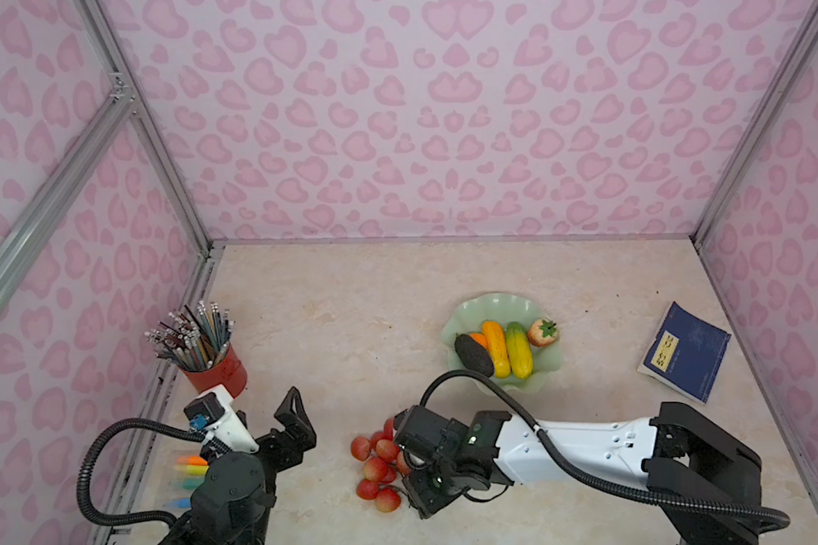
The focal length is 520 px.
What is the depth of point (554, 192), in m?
1.174
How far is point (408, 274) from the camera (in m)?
1.176
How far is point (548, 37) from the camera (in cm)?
92.0
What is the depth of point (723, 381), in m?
0.991
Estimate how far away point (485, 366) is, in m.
0.946
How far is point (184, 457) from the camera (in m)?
0.899
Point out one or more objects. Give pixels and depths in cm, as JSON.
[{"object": "dark fake avocado", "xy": [467, 348], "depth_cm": 96.5}, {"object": "red fake strawberry", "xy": [543, 331], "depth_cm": 96.4}, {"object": "blue notebook", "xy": [687, 350], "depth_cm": 102.5}]
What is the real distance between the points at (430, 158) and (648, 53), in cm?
45.0
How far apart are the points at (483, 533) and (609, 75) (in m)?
0.835
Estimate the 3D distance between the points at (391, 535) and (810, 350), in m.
0.809
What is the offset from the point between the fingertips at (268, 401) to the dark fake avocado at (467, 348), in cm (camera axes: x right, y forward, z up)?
29.9, 23.4, 4.6
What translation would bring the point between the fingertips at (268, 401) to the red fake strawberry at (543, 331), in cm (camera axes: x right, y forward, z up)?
44.0, 23.3, 7.7
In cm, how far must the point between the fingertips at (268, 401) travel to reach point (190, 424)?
15.5
